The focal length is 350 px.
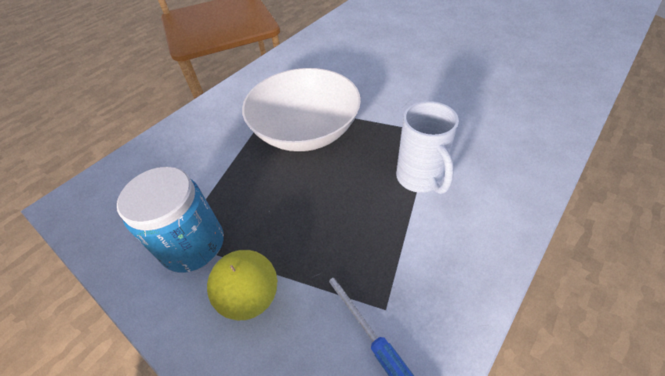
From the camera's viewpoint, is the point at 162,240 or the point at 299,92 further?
the point at 299,92

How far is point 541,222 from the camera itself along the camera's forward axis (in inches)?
17.61

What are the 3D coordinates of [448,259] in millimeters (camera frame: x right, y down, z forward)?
(141, 87, 422)

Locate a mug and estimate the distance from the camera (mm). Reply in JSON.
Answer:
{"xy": [426, 148], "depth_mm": 421}

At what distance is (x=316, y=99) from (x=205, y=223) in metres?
0.309

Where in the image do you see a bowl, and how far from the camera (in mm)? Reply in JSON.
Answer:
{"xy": [301, 108], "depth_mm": 610}

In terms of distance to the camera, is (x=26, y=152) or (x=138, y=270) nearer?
(x=138, y=270)

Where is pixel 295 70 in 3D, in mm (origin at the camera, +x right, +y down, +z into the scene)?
(-64, -200, 593)

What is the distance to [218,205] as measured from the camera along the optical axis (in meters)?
0.495

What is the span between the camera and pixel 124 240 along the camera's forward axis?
18.40 inches

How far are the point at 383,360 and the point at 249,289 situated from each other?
15.0 cm

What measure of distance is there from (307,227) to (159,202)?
18.3 cm

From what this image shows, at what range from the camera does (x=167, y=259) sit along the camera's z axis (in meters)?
0.399

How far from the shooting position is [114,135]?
1748 millimetres

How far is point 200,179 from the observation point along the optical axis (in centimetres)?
52.9

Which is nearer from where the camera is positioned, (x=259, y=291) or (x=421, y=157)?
(x=259, y=291)

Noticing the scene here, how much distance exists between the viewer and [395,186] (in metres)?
0.497

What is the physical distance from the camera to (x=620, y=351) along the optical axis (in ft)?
3.302

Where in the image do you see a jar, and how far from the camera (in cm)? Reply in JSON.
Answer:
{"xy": [171, 218], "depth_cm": 35.5}

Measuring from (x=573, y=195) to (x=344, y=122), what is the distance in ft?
4.020
